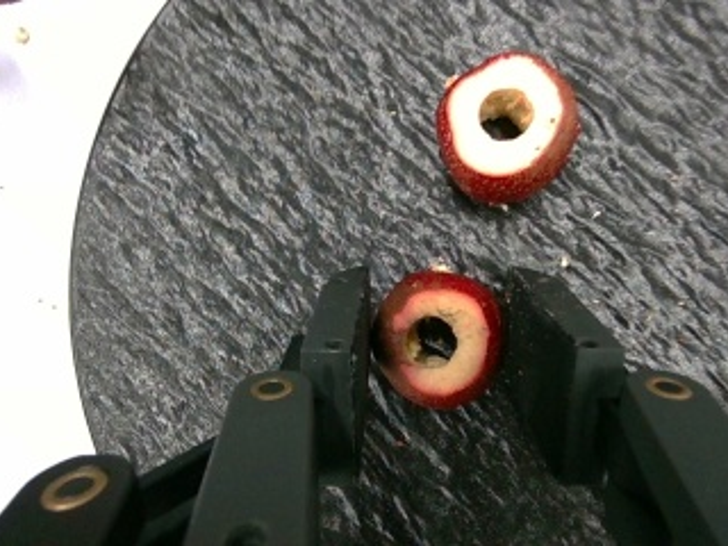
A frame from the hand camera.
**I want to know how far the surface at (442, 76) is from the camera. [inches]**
About 4.8 inches from the camera.

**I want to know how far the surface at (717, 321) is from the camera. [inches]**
About 4.0 inches from the camera.

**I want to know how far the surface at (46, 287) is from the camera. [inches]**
About 6.1 inches from the camera.

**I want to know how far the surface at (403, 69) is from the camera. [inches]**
About 4.8 inches from the camera.

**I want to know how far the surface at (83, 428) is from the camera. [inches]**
About 5.8 inches from the camera.

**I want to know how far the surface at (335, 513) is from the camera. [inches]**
About 4.5 inches from the camera.

